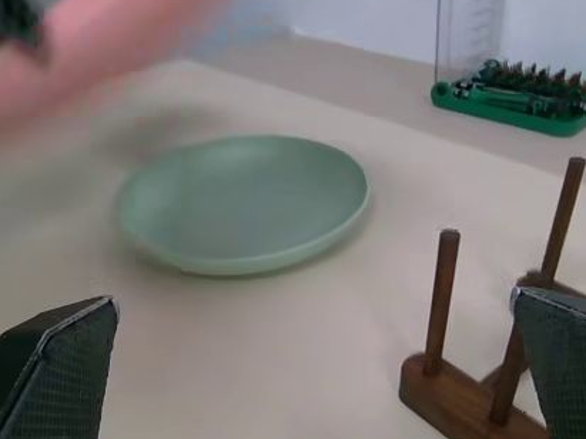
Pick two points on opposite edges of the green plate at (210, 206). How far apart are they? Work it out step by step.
Actual size ≈ 18.5 cm
Edge pixels: (114, 206), (368, 206)
Apparent size = 368 - 114 = 254 px
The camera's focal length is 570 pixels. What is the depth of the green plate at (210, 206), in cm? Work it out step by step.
Depth = focal length * actual size / apparent size = 570 * 18.5 / 254 = 41.5 cm
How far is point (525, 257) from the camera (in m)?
0.363
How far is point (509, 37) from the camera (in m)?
0.640
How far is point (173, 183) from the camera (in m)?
0.470
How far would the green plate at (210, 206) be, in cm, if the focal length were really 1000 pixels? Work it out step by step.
Depth = focal length * actual size / apparent size = 1000 * 18.5 / 254 = 72.8 cm
